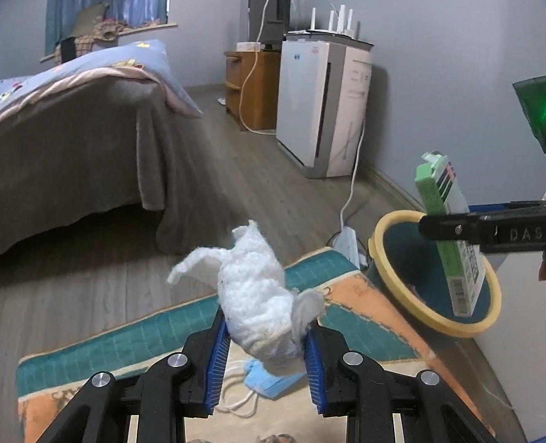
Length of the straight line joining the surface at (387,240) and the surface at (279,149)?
38.7 inches
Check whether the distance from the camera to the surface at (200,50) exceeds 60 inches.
yes
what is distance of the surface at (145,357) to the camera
9.1 inches
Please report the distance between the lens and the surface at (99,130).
19.0 inches
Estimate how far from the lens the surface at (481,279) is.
7.2 inches
